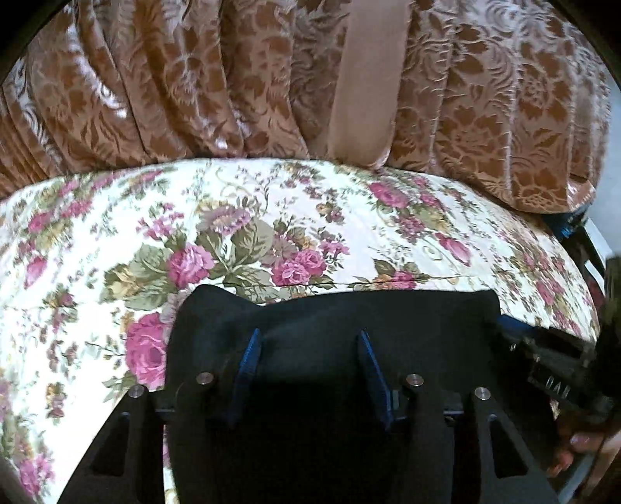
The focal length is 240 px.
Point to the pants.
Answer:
(334, 322)

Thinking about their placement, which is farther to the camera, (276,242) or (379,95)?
(379,95)

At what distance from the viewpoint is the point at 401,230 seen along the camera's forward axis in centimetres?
30.5

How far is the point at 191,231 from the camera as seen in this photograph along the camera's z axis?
0.230 metres

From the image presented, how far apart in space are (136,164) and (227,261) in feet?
1.087

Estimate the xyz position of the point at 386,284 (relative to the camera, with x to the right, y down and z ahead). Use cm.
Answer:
(8.0, 1.5, 23.4)

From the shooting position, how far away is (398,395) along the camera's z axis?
6.4 cm

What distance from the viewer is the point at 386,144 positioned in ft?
1.165

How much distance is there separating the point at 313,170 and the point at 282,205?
0.371ft

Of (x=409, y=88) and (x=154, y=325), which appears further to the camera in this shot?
(x=409, y=88)

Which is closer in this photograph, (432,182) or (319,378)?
(319,378)

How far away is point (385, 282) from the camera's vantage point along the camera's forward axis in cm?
23.6

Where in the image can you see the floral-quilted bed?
(96, 240)

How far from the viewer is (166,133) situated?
302 millimetres

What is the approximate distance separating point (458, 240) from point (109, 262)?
47.5 centimetres

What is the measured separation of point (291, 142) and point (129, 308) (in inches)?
13.60

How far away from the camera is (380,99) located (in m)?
0.285

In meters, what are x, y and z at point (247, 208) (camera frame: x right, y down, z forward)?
(-0.072, -0.072, 0.270)

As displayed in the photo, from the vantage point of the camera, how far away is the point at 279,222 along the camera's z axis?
0.861 ft
